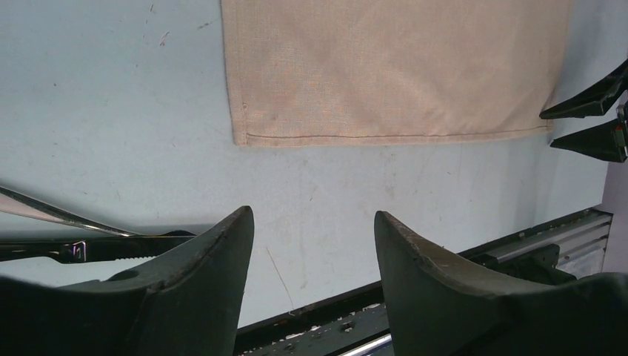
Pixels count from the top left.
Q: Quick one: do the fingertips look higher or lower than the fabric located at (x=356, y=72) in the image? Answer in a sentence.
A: The fingertips are lower in the image.
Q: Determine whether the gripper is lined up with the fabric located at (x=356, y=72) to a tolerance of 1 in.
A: No
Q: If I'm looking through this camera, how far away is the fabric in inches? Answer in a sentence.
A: The fabric sits about 12 in away.
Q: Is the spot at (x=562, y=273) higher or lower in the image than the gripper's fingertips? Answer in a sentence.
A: The spot at (x=562, y=273) is lower in the image.
